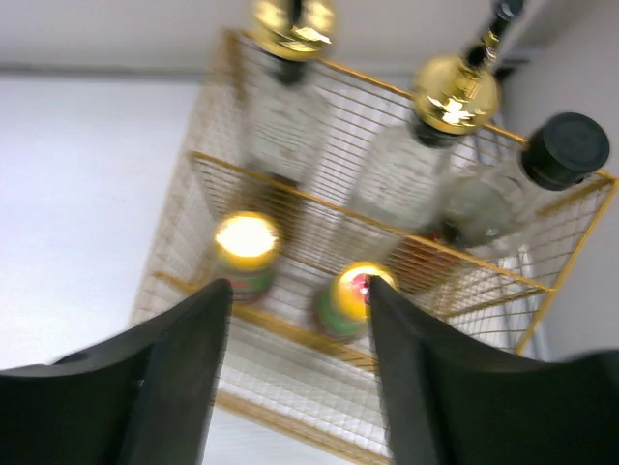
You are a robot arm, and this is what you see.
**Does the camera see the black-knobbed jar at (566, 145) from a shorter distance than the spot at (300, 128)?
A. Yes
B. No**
A

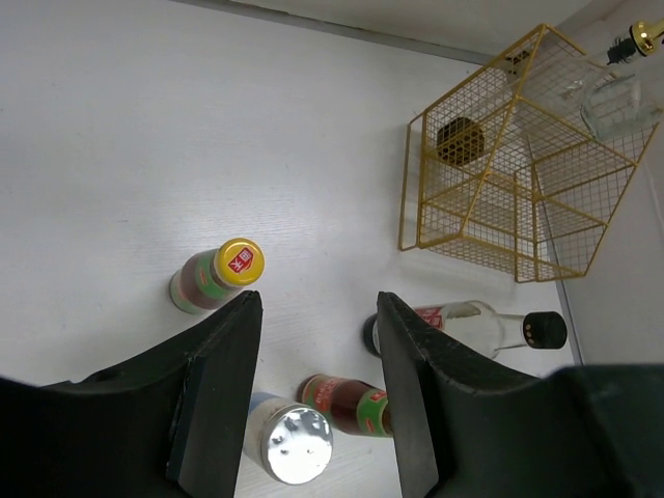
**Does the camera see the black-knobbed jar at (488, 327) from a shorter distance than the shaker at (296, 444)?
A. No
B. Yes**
A

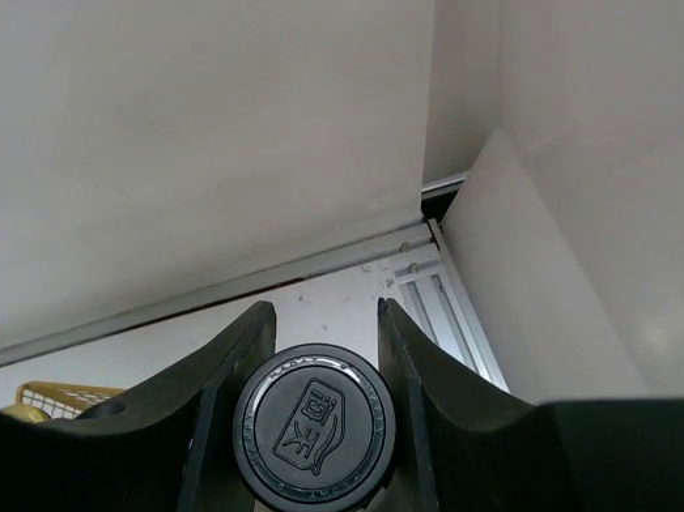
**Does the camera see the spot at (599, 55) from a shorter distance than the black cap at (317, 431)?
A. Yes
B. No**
B

